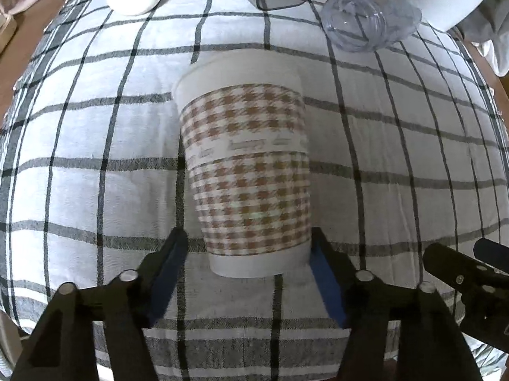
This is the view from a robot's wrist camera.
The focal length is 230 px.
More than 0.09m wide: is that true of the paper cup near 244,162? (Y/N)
N
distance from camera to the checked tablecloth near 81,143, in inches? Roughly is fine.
roughly 6in
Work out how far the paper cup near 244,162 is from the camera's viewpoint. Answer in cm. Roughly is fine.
roughly 9cm
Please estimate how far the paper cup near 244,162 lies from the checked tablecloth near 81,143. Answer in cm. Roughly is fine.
roughly 14cm
